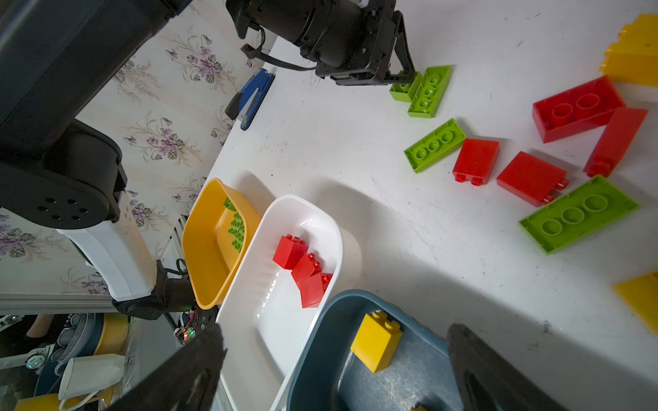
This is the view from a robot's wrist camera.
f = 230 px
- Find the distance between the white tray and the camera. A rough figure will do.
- 15 inches
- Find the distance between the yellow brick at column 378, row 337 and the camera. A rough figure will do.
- 9 inches
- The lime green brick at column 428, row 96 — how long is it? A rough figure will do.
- 3 inches
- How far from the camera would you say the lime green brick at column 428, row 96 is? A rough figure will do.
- 12 inches
